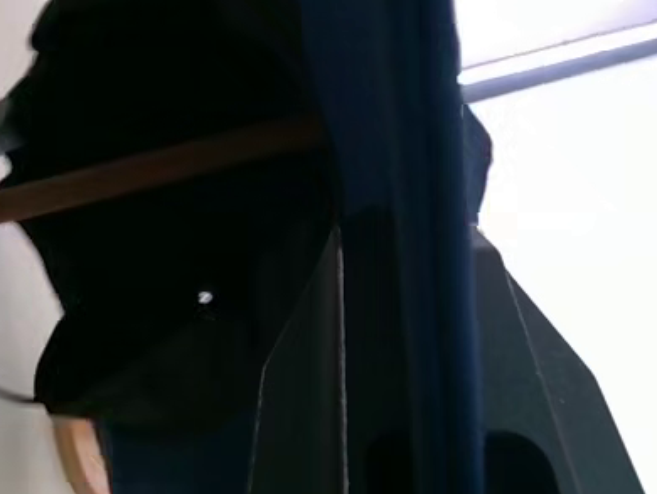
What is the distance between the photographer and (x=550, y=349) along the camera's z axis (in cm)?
7.0

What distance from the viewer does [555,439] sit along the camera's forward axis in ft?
0.210

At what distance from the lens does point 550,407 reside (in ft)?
0.217

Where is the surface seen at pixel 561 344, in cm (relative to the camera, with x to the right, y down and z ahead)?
(2.4, 1.0, 7.1)

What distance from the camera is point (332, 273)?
76 millimetres

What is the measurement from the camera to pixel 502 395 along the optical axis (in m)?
0.066

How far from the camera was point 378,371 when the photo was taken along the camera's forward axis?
6.8 cm

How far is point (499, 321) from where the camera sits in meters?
0.071

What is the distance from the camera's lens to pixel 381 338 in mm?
70

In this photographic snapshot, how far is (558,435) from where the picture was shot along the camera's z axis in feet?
0.211
